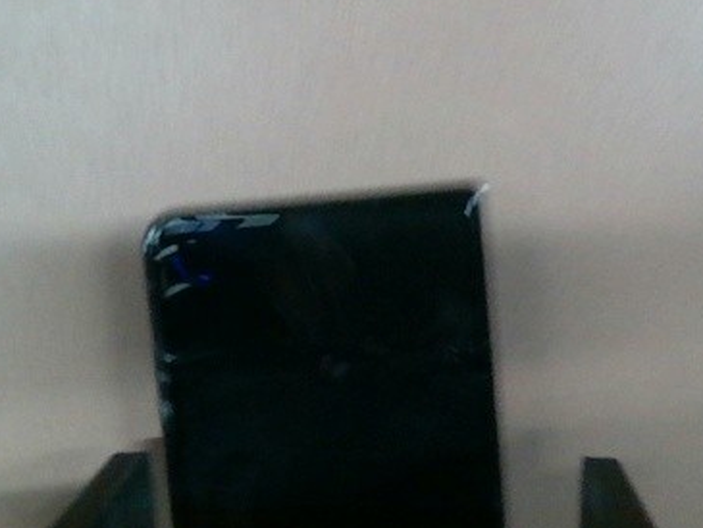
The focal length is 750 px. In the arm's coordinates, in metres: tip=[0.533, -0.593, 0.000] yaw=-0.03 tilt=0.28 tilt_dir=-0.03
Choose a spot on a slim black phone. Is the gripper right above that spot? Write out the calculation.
Slim black phone: pixel (324, 357)
Spot straight below the gripper: (367, 475)
Offset right in the picture ≈ -0.012 m
Offset up in the picture ≈ 0.035 m
Picture right, in the arm's axes = (cos(yaw), sin(yaw)) = (cos(-0.03), sin(-0.03)) = (1.000, -0.030)
Picture up, in the arm's axes = (-sin(yaw), cos(yaw)) = (0.030, 1.000)
Move = offset right × picture right + offset up × picture up = -0.012 × (1.000, -0.030) + 0.035 × (0.030, 1.000) = (-0.011, 0.035) m
New position = tip + move = (0.533, -0.593) + (-0.011, 0.035) = (0.522, -0.558) m
Distance to move = √((-0.011)² + 0.035²) = 0.037 m
Lined up (within 0.02 m)? 0.037 ≥ 0.02, so no
